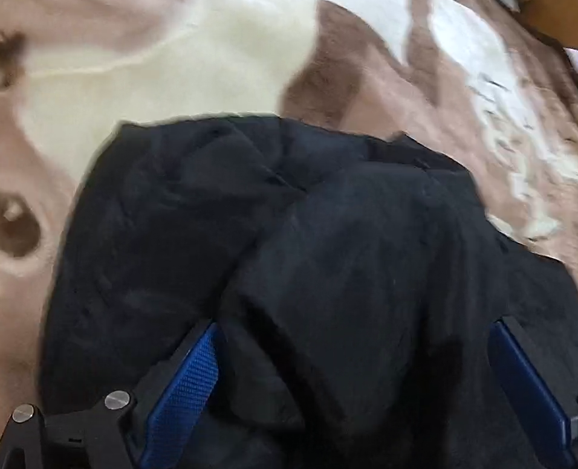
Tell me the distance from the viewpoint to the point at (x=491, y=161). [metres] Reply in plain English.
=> Looking through the camera, the point at (x=491, y=161) is about 0.421 m away.
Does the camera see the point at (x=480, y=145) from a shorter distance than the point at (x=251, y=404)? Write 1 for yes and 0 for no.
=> 0
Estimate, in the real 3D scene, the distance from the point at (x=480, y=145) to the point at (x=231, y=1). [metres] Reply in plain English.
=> Taking depth into account, the point at (x=480, y=145) and the point at (x=231, y=1) are 0.343 m apart.
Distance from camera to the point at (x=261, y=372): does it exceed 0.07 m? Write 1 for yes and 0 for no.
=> 1
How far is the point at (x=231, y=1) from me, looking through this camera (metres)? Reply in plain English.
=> The point at (x=231, y=1) sits 0.266 m from the camera.
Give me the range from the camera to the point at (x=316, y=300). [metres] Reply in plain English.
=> The point at (x=316, y=300) has a depth from the camera of 0.123 m.
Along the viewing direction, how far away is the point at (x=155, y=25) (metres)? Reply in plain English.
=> The camera sees the point at (x=155, y=25) at a depth of 0.223 m.
